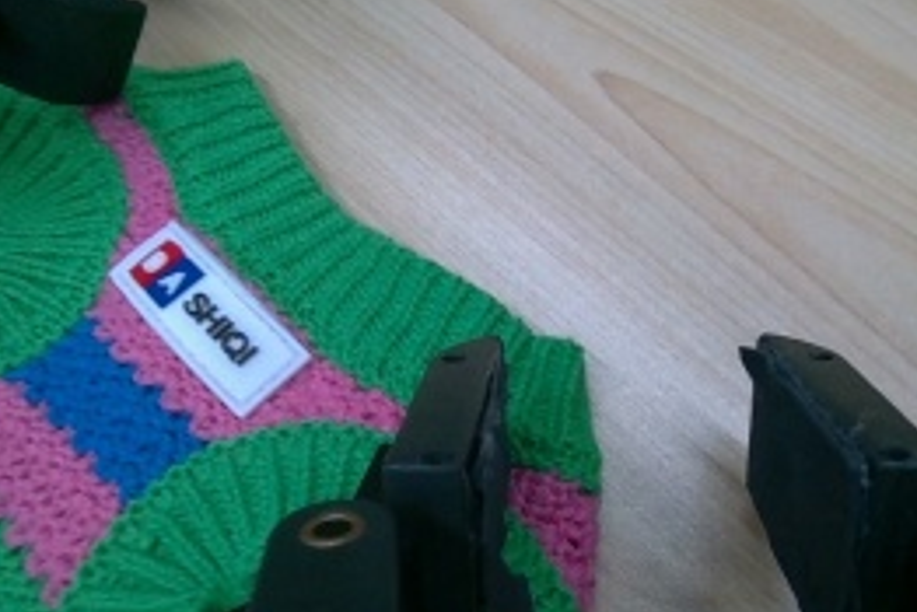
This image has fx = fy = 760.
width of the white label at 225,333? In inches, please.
About 0.5 inches across.

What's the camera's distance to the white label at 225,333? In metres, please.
I'd estimate 0.119 metres.

